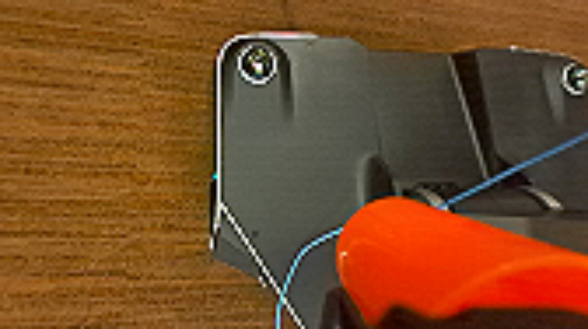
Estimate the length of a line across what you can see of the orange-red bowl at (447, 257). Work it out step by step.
Real size ≈ 8.8 cm
Edge pixels: (337, 263), (568, 251)
Size in pixels = √((568 - 337)² + (263 - 251)²) = 231 px
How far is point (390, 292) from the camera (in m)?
0.117
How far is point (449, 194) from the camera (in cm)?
40.0
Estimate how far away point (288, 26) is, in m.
0.661
